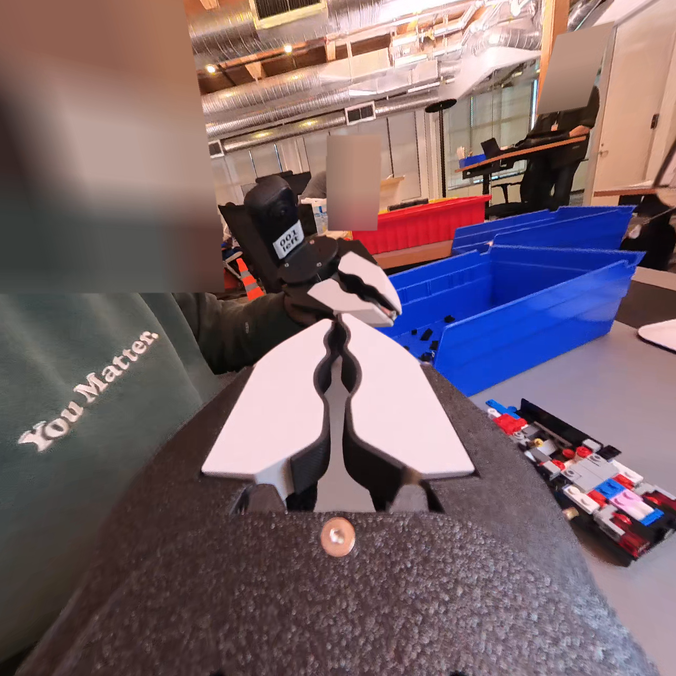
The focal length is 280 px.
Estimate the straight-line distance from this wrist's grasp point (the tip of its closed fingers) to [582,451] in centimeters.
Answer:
20.5

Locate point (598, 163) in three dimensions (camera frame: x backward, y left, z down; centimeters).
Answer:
(-433.4, -398.4, -266.0)

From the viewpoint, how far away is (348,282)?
0.288 m

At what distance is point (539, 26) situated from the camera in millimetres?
3852

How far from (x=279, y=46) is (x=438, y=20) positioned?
2.660 m

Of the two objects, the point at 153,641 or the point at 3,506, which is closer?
the point at 153,641

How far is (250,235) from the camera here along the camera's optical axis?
1.166 meters

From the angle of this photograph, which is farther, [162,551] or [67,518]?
[67,518]

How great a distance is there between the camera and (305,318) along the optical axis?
1.010ft

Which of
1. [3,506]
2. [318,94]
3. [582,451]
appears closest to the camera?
[3,506]

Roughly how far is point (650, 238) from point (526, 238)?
211.4 cm

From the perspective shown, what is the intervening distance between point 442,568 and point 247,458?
0.044 meters

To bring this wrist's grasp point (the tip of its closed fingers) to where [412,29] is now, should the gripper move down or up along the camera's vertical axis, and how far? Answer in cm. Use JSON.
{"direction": "up", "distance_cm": 439.3}

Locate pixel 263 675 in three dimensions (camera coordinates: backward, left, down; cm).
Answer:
(-3.6, 1.0, 4.3)

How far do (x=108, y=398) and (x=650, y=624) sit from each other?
1.158 feet

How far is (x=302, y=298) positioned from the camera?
0.944 feet

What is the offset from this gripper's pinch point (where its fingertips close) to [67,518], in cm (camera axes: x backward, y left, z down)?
(-2.4, 16.0, 11.5)

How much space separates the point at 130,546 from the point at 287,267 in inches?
11.34

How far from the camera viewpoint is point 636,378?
0.949ft

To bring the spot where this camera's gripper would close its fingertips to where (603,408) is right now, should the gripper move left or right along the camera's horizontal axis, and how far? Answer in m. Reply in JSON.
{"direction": "right", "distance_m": 0.247}

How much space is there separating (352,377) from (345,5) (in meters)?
4.023

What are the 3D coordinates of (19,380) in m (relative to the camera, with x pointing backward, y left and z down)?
(-0.171, 0.193, 0.026)

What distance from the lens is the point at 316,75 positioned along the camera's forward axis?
15.027 feet

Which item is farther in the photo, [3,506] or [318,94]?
[318,94]

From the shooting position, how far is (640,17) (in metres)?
3.515

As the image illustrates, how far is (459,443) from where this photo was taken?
70 mm

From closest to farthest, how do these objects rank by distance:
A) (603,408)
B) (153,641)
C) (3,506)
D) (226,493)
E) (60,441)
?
(153,641) → (226,493) → (3,506) → (60,441) → (603,408)
